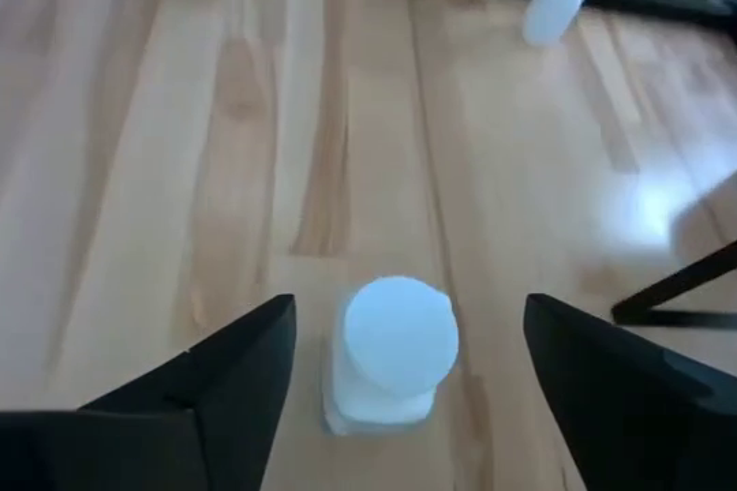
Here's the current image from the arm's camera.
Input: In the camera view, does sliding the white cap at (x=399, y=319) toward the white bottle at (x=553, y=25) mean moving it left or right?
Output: right
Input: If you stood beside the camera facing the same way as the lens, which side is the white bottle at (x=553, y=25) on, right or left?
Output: right
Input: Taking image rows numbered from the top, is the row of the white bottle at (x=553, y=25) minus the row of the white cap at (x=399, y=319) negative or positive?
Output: negative
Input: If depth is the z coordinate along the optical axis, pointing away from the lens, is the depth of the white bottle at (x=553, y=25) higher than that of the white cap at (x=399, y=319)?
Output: yes
